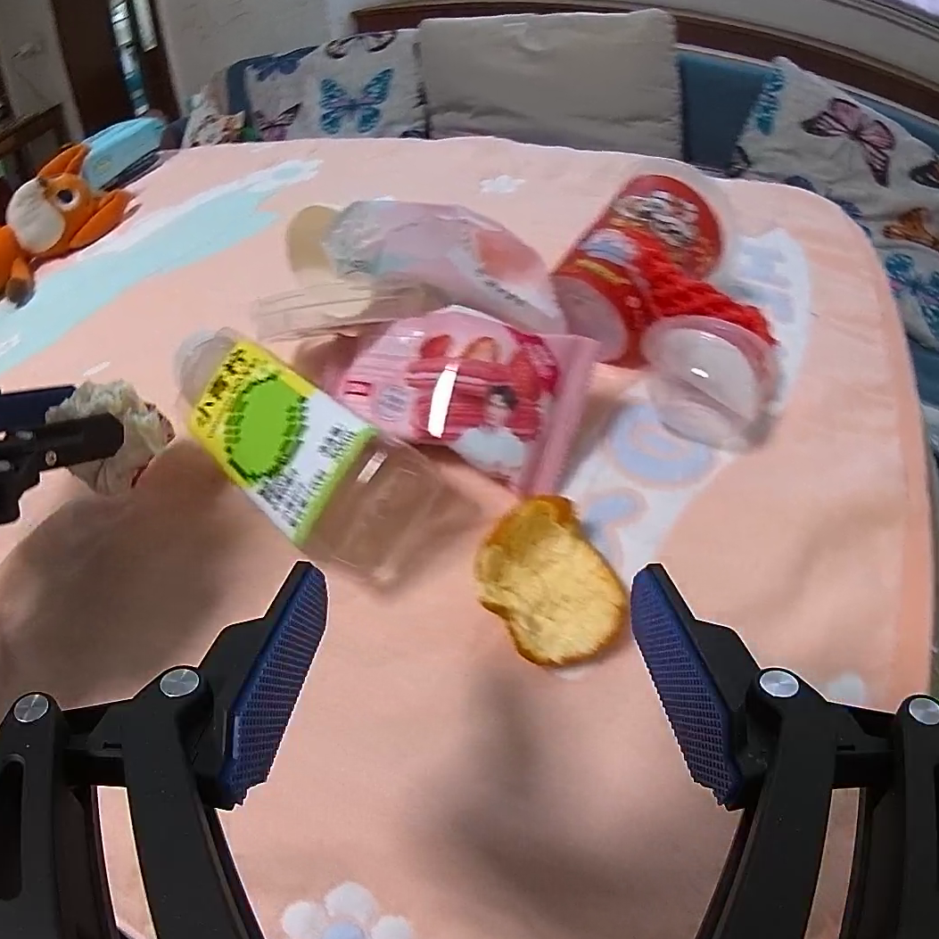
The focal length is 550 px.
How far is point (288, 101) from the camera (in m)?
1.207
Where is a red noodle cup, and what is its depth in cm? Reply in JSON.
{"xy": [605, 304], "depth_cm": 25.8}
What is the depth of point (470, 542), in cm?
22.1
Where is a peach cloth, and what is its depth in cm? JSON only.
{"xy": [515, 836], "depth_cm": 14.1}
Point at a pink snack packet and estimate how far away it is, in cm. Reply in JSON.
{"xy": [451, 376], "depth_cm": 23.1}
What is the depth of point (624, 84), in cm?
94.0
